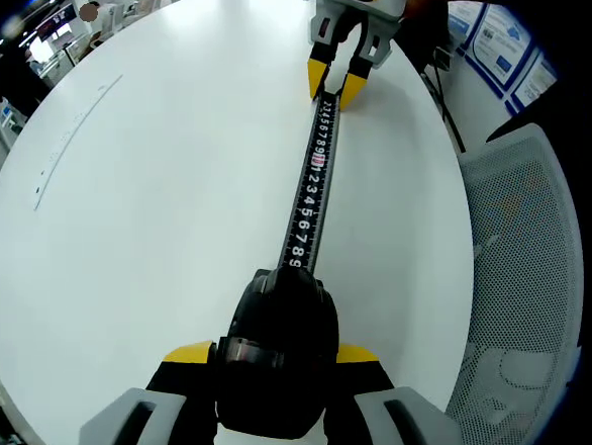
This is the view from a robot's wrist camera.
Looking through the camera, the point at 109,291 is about 126 millimeters away.
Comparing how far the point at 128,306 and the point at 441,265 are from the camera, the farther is the point at 441,265.
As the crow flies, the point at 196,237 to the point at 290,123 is 141 millimeters.
